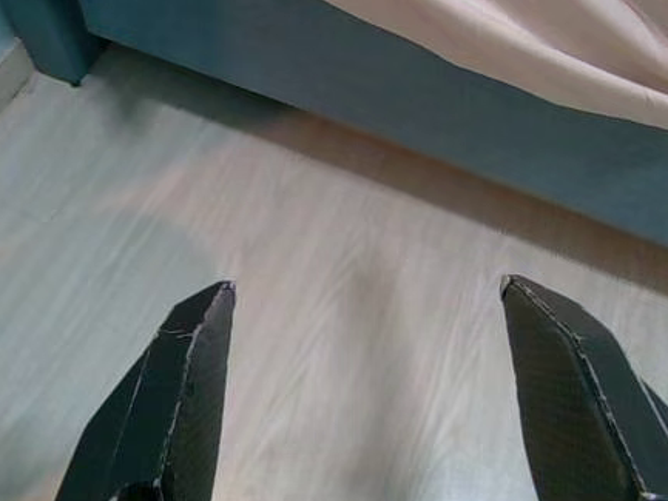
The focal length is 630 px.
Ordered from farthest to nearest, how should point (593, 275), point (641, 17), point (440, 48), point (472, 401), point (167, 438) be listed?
1. point (593, 275)
2. point (472, 401)
3. point (440, 48)
4. point (641, 17)
5. point (167, 438)

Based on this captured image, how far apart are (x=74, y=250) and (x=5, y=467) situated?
255mm

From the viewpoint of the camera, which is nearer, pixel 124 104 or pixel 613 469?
pixel 613 469

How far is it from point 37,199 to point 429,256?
505 mm

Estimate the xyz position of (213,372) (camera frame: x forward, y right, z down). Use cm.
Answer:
(9.7, -1.9, 1.9)

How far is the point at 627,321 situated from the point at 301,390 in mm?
396

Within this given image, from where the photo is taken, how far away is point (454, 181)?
0.838 meters

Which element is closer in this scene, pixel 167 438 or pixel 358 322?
pixel 167 438

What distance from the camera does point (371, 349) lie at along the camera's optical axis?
2.382ft

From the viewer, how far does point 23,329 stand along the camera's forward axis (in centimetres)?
70.8

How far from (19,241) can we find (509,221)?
2.040 ft

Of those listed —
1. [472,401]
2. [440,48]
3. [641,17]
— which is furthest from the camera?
[472,401]

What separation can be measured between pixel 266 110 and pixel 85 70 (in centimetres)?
26.2

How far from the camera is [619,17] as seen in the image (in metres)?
0.469

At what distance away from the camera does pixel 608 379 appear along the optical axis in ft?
0.264

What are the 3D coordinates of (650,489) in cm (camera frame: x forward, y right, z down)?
(7.0, 3.4, 2.5)

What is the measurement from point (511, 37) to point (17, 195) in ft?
2.042

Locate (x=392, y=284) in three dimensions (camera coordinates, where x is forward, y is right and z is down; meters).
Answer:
(0.766, 0.072, 0.040)

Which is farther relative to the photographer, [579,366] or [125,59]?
[125,59]

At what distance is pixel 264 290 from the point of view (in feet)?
2.467

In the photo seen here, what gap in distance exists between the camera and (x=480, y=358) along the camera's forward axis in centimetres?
73.0

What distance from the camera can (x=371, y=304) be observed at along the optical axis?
752 millimetres

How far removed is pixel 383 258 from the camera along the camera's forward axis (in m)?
0.781
